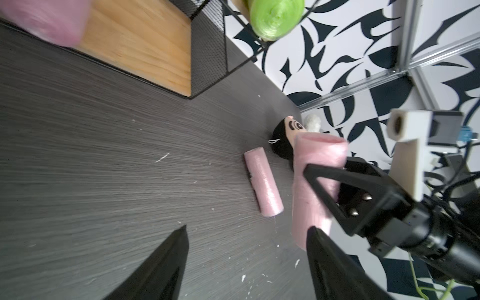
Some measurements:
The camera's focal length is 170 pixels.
1. To get the pink roll located at (264, 184) sharp after focusing on the green roll located at (275, 16), would the focus have to move closer in?
A. no B. yes
A. no
2. To drag a selection box from the center of the green roll located at (275, 16) to the center of the pink roll located at (264, 184) in top-origin pixel coordinates, would the y displacement be negative or positive?
A. positive B. negative
A. positive
